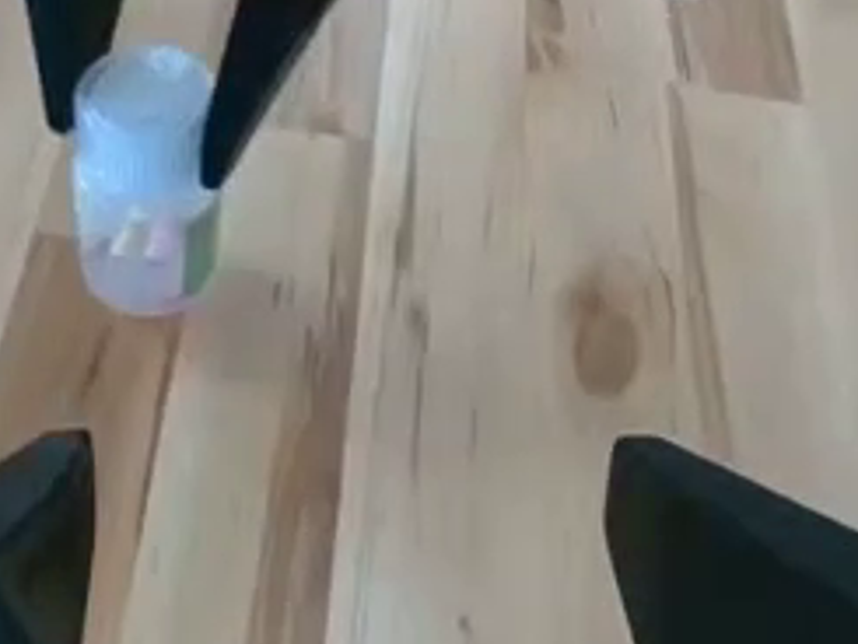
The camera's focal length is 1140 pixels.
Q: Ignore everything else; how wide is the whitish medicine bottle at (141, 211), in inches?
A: Looks like 1.2in.
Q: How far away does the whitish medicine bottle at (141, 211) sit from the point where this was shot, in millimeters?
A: It's 250mm away.
